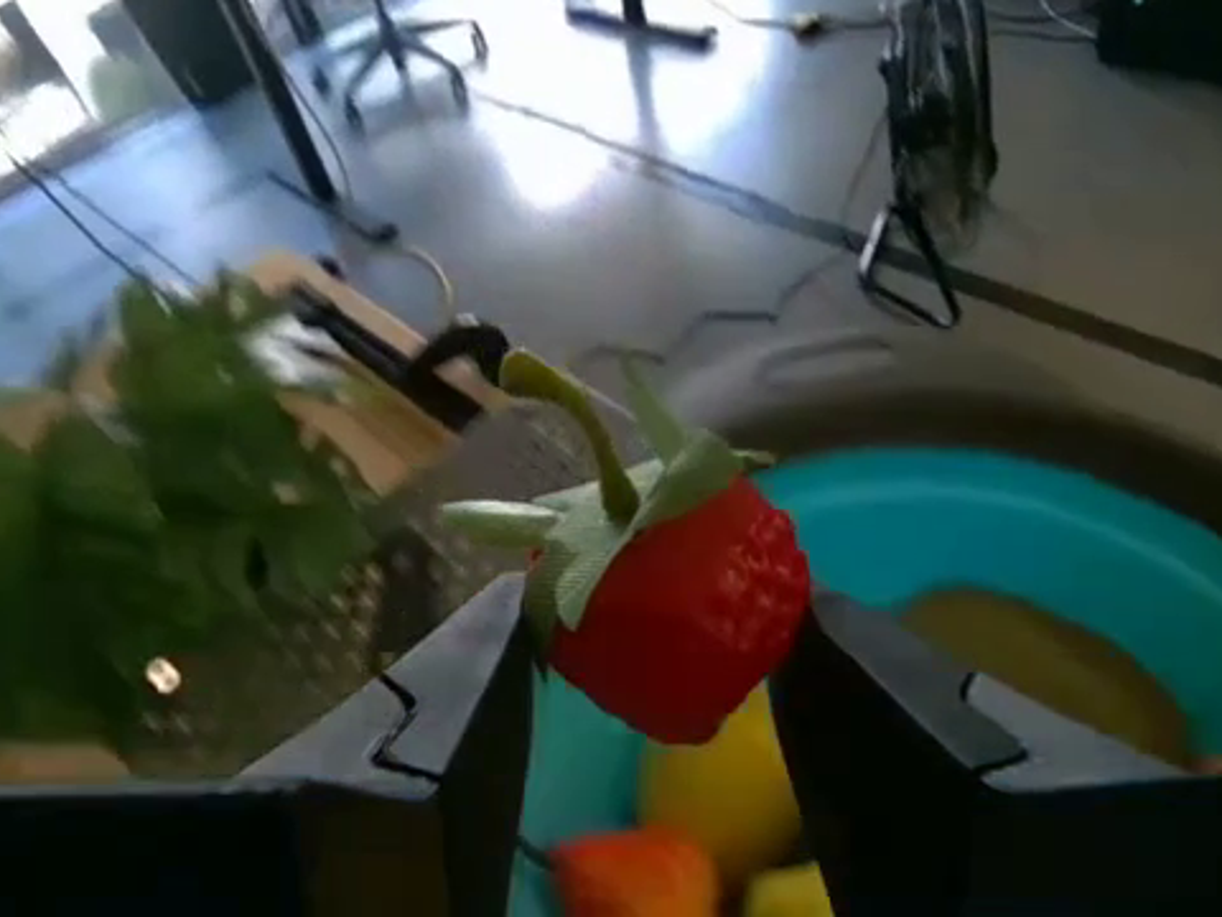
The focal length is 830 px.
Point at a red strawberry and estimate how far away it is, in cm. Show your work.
Location: (630, 874)
Opposite edges: (553, 872), (714, 872)
Apparent size = 714 - 553 = 161 px
Actual size ≈ 3.3 cm
Depth = focal length · actual size / apparent size = 830 · 3.3 / 161 = 17.0 cm
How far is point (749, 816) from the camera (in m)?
0.184
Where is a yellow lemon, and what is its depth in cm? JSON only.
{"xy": [714, 788], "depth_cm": 18.7}
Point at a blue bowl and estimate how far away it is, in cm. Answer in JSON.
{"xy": [925, 520], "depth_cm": 21.1}
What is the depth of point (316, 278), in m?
0.676
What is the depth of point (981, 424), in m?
0.199
